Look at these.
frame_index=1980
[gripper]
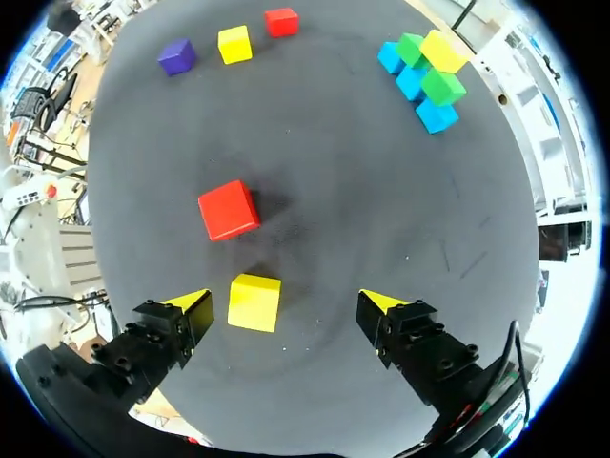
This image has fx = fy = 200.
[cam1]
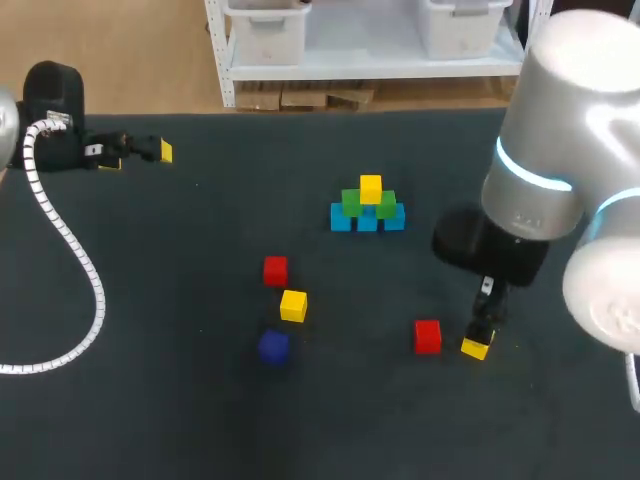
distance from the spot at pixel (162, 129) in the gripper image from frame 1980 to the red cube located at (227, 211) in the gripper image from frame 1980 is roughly twelve centimetres
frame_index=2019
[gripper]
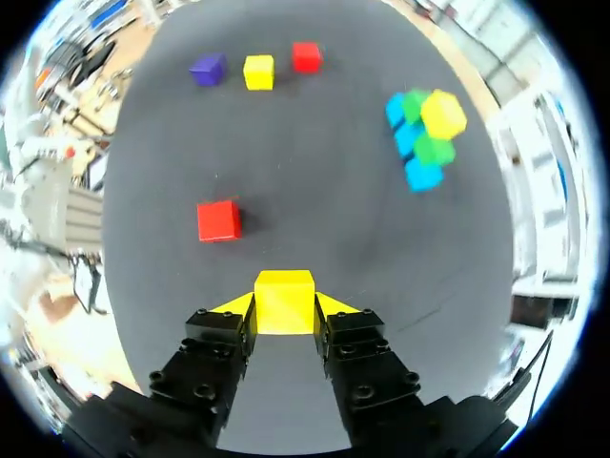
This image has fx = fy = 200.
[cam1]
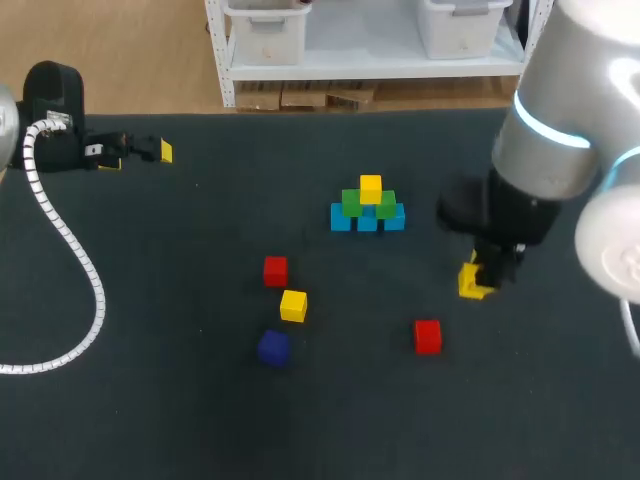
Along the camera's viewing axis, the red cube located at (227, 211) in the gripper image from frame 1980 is twelve centimetres out.
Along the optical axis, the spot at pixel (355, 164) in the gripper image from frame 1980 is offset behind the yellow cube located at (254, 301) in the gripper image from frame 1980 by four centimetres.
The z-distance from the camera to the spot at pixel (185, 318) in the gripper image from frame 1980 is seven centimetres.
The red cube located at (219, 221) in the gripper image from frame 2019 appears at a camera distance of fifteen centimetres.
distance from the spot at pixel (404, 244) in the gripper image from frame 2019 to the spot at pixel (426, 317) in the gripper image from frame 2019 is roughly ten centimetres
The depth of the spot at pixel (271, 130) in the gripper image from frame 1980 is fifteen centimetres.
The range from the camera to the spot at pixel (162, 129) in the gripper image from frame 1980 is fifteen centimetres.
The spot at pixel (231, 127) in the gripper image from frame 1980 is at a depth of fifteen centimetres.
